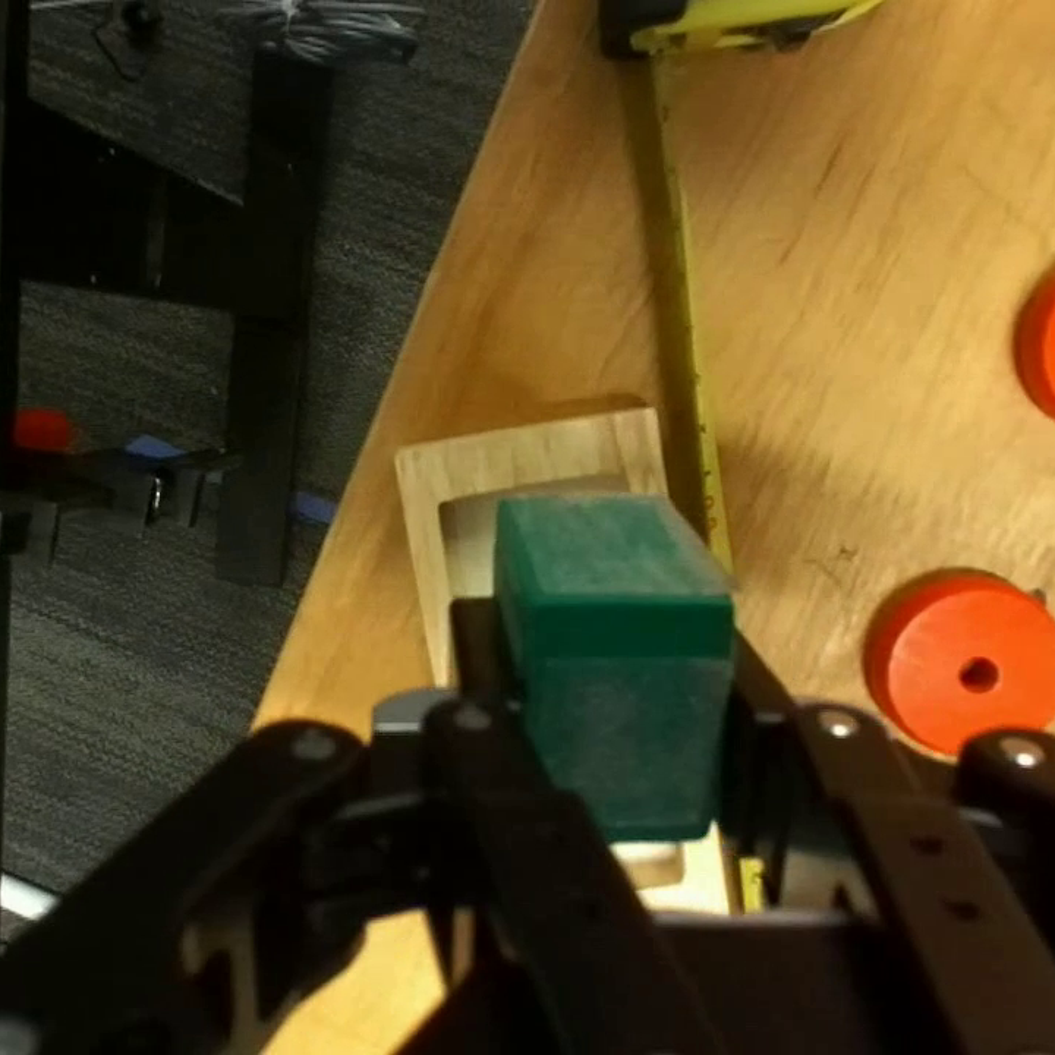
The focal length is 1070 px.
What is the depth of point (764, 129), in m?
0.216
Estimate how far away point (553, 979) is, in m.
0.078
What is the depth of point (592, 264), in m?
0.225
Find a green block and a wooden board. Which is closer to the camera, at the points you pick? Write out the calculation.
Green block: at (611, 588), depth ≈ 14.3 cm
Wooden board: at (983, 134), depth ≈ 21.1 cm
Depths: 14.3 < 21.1
Closer: green block
